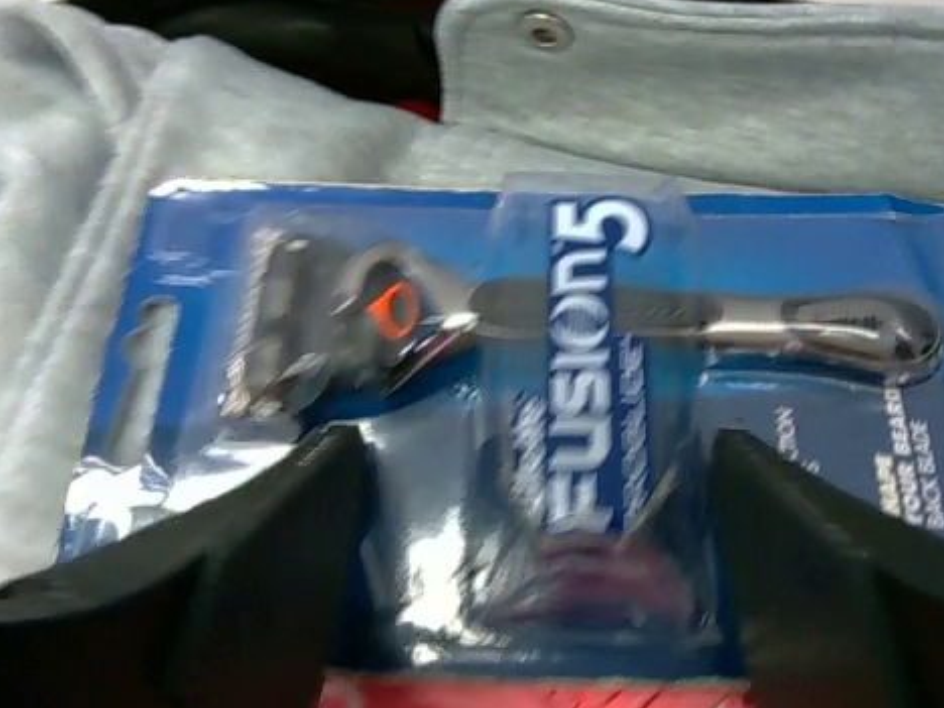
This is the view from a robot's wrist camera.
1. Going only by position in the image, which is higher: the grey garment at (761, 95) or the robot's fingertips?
the grey garment at (761, 95)
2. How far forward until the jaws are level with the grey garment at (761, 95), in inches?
3.7
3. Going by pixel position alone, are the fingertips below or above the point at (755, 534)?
above
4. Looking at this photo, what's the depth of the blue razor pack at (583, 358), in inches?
5.0
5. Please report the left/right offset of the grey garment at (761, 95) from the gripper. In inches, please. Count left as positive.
-2.2
